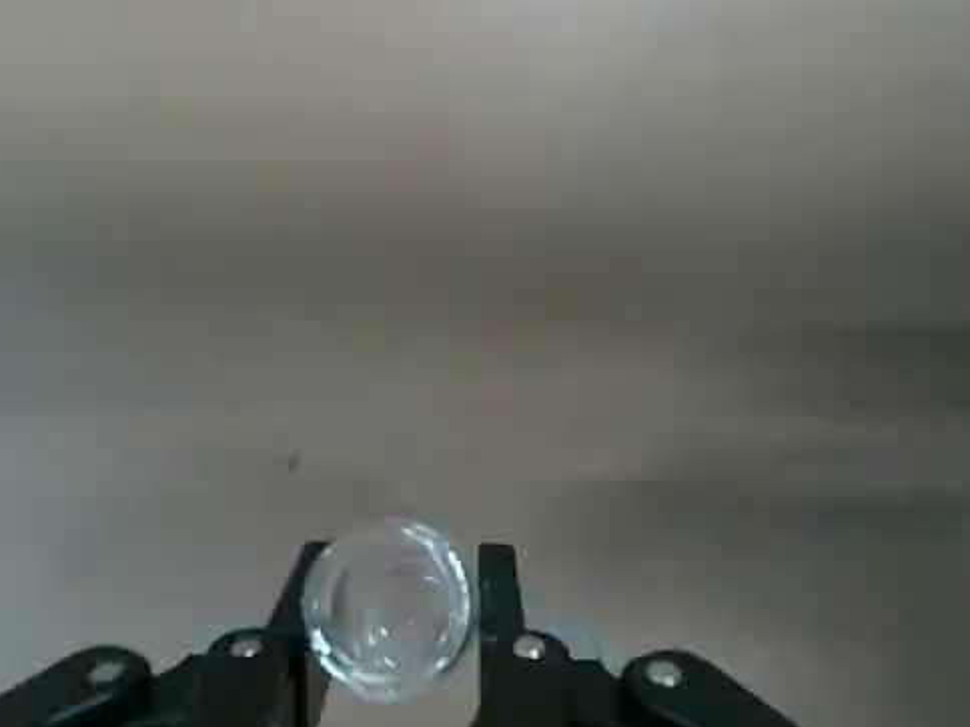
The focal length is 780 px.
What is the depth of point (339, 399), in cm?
25.8
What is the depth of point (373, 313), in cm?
27.2
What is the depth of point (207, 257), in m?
0.278
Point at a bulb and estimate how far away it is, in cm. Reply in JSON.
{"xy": [389, 615], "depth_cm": 13.0}
